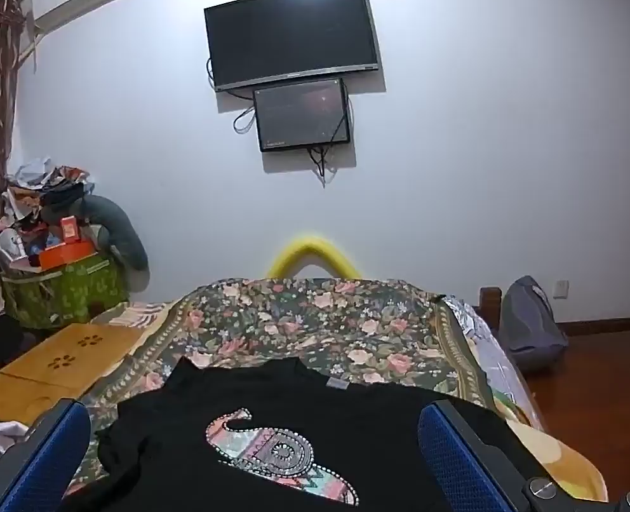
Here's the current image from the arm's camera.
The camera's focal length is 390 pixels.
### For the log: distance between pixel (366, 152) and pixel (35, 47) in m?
2.04 m

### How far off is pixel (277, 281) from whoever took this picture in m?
1.07 m

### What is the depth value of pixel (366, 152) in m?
1.67 m

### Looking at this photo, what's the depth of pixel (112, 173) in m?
1.82 m

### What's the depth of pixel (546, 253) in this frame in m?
1.67 m

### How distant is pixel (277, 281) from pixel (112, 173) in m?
1.31 m

